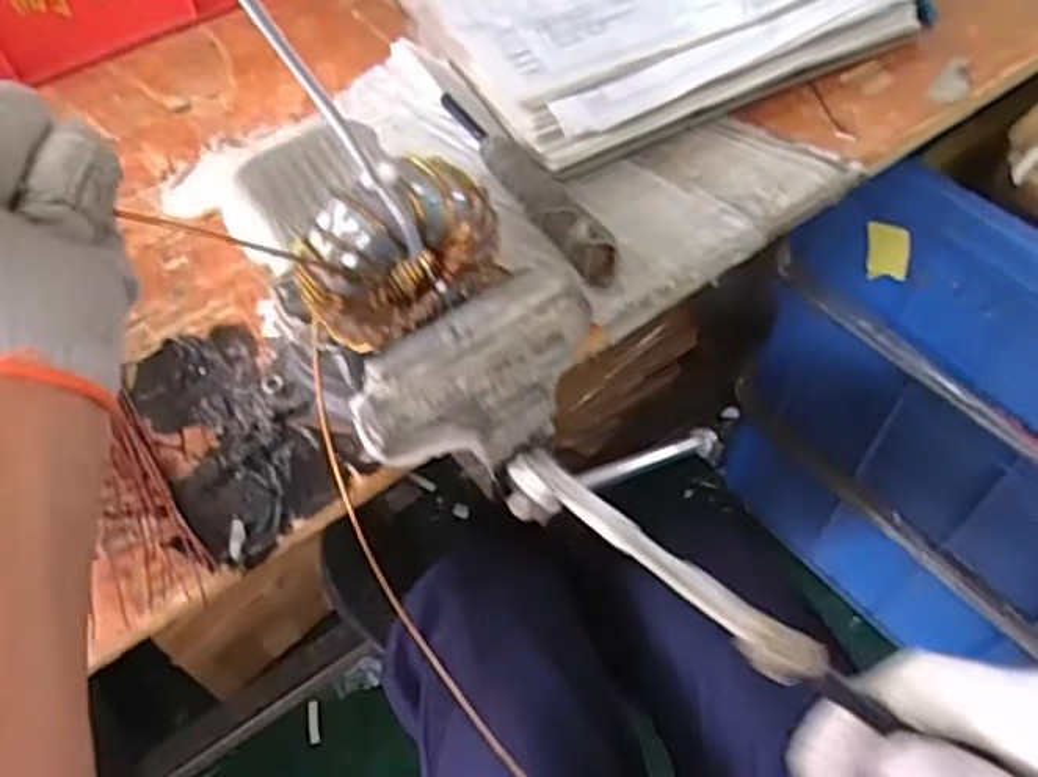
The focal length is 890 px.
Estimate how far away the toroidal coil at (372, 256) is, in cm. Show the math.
Edge pixels: (306, 307), (485, 191)
Physical size parallel to the image plane ≈ 8.0 cm
Apparent size = sqrt((485 - 306)^2 + (307 - 191)^2) = 213 px
Distance from the camera = focal length * physical size / apparent size = 890 * 8.0 / 213 = 33.4 cm
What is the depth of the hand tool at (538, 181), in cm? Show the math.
Edge pixels: (444, 93), (613, 281)
Physical size parallel to the image plane ≈ 15.8 cm
Apparent size = sqrt((613 - 444)^2 + (281 - 93)^2) = 253 px
Distance from the camera = focal length * physical size / apparent size = 890 * 15.8 / 253 = 55.6 cm
